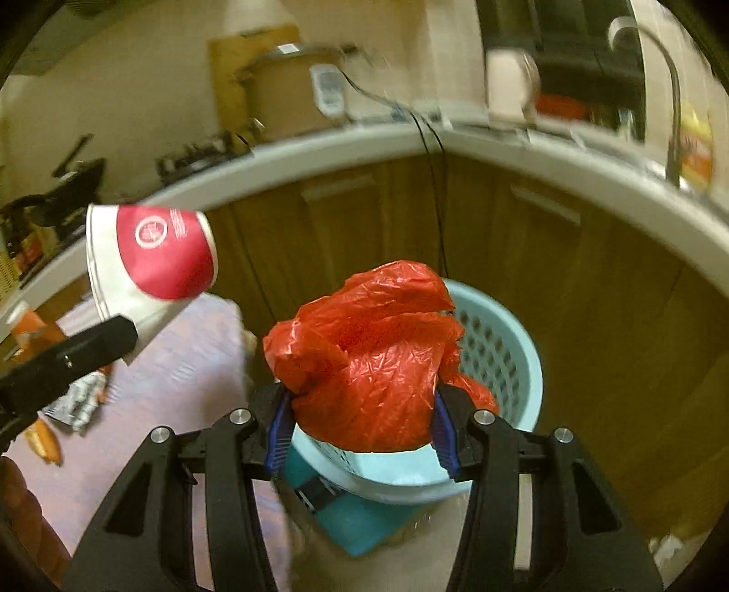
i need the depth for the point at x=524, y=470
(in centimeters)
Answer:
6.1 centimeters
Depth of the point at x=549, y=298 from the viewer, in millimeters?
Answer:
426 millimeters
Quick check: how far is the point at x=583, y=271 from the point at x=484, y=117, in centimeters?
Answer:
66.4 centimeters
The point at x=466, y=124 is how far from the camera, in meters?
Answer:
0.455 meters
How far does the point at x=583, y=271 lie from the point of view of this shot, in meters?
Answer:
0.336 meters
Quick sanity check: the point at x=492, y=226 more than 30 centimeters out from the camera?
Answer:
Yes
